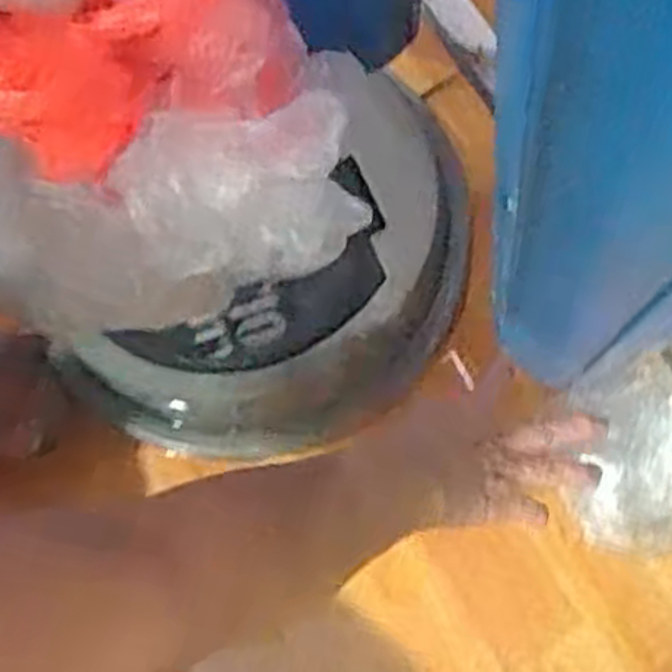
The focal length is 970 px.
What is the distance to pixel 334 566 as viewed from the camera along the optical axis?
87.8 centimetres

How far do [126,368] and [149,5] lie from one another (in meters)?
0.43

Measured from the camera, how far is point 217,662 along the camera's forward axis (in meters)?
0.87

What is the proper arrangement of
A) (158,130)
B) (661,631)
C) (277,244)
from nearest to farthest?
(158,130), (277,244), (661,631)

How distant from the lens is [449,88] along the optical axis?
94.8 cm

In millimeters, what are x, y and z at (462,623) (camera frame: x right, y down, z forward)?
(110, 244, 846)

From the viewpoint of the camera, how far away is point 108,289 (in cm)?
46.6

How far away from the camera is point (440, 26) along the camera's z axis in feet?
2.35

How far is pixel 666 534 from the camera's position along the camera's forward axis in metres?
0.79

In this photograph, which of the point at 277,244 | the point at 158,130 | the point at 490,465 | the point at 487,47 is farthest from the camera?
the point at 487,47

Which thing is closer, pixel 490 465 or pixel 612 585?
pixel 490 465

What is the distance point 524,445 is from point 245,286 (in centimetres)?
24.1

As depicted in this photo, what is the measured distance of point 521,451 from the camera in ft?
2.14

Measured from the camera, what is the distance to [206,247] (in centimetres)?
43.9

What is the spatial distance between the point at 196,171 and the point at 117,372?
396 millimetres

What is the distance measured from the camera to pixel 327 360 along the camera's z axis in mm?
752

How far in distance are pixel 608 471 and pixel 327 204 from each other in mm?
438

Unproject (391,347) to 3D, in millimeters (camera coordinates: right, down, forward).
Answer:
(44, 8, 764)

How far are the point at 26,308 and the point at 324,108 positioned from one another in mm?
186

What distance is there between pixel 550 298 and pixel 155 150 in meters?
0.16

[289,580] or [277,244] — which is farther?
[289,580]

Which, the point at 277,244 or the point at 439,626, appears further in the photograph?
the point at 439,626

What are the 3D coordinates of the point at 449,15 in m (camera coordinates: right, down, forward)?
(0.085, -0.242, 0.709)
